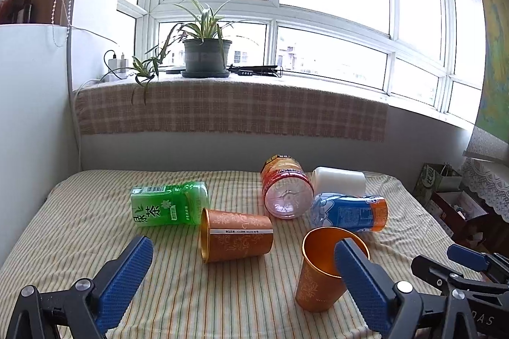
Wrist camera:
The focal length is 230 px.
[request] Could you estimate how far the orange metal cup near (317, 275) is from the camera?
1: 0.070 m
2: 0.284 m
3: 0.179 m
4: 0.112 m
[reply] 3
[request] Say which is more distant from the camera: the white cup near (339, 180) or the green tea bottle near (167, 205).
1: the white cup
2: the green tea bottle
[reply] 1
[request] How wide is the green tea bottle near (167, 205) where the fingers would close on it?
1: 0.060 m
2: 0.031 m
3: 0.115 m
[reply] 1
[request] Can you tell me whether the red-pink bottle near (286, 189) or the plant near (204, 50) is closer to the camera?
1: the red-pink bottle
2: the plant
[reply] 1
[request] Along the viewing direction, how far away is the striped tablecloth near (204, 309)?
1: 0.121 m
2: 0.666 m
3: 0.377 m
4: 0.213 m
[reply] 4
[request] Could you tell me how far apart the striped tablecloth near (204, 309) and the blue-orange bottle near (350, 213) really are?
1: 0.238 m
2: 0.462 m
3: 0.895 m
4: 1.735 m
[reply] 1
